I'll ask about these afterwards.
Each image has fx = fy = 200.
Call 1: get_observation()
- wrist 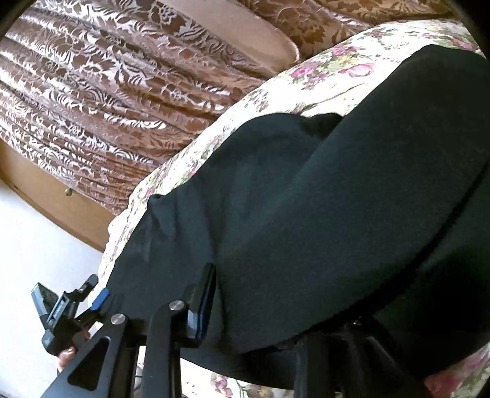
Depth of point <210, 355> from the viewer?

10 cm.

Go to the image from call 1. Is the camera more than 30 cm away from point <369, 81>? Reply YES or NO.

NO.

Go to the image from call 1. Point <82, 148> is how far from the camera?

58 cm.

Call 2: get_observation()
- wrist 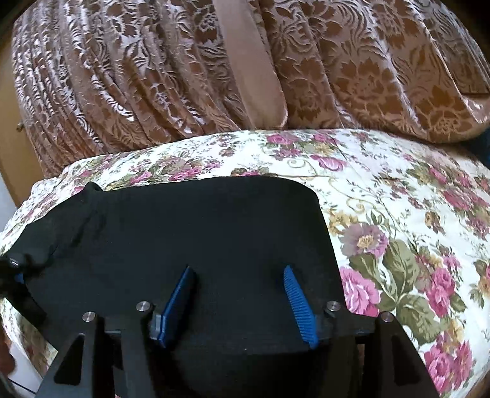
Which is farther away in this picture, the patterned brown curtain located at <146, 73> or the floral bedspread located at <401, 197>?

The patterned brown curtain.

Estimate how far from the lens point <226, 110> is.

52 cm.

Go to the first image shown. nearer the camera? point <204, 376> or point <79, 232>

Point <204, 376>.

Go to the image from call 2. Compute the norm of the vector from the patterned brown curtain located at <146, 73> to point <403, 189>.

65 cm.

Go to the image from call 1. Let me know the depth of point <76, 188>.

74 cm.

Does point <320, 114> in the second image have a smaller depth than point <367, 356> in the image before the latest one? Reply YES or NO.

NO.

